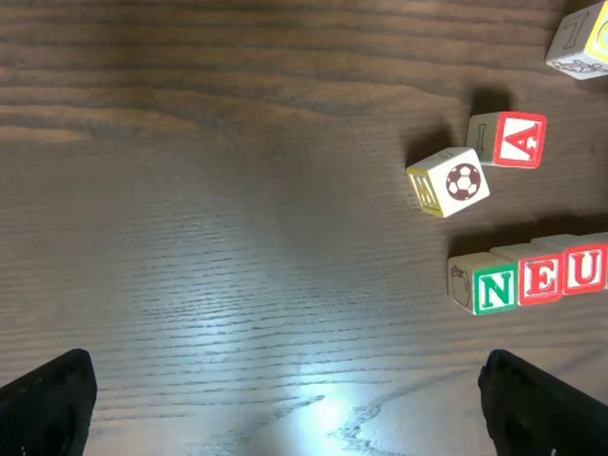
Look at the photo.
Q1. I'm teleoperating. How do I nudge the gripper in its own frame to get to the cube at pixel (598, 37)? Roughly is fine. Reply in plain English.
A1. 18 cm right, 7 cm up and 18 cm forward in the hand's frame.

